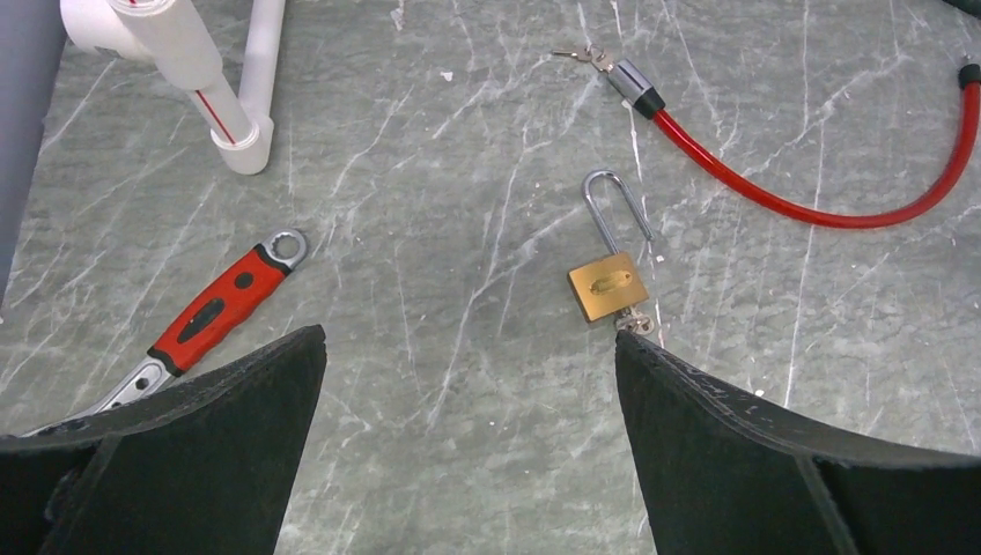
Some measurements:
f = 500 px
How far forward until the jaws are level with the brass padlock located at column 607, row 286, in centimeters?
17.8 cm
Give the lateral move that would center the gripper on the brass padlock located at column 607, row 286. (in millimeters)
Right 103 mm
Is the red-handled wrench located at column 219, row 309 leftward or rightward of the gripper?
Left
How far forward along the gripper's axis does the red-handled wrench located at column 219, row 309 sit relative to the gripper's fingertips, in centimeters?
13.0 cm
